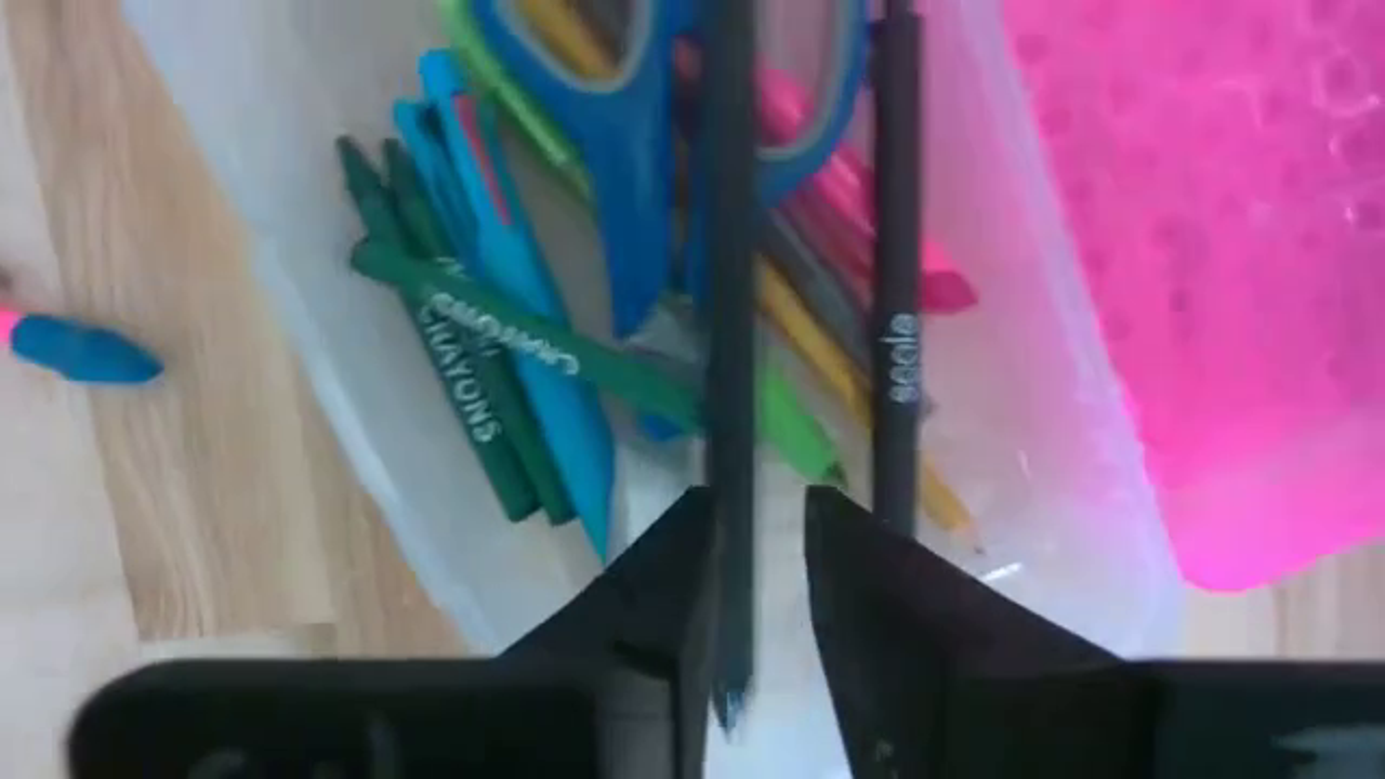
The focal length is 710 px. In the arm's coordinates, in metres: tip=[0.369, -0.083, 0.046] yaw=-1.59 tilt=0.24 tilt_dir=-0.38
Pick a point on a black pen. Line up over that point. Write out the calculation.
Black pen: at (734, 436)
Where the gripper would land: (739, 473)
Gap right in the image ≈ -0.001 m
Gap up in the image ≈ 0.007 m
Image right, in the arm's axes = (cos(yaw), sin(yaw)) = (cos(-1.59), sin(-1.59)) = (-0.019, -1.000)
Image up, in the arm's axes = (-sin(yaw), cos(yaw)) = (1.000, -0.019)
Move = gap right · image right + gap up · image up = -0.001 · (-0.019, -1.000) + 0.007 · (1.000, -0.019) = (0.007, 0.001) m
Goal = tip + move = (0.369, -0.083) + (0.007, 0.001) = (0.376, -0.082) m
Length of the move = √(0.007² + 0.001²) = 0.007 m
Lined up to begin with (within 0.02 m)? 0.007 < 0.02, so yes
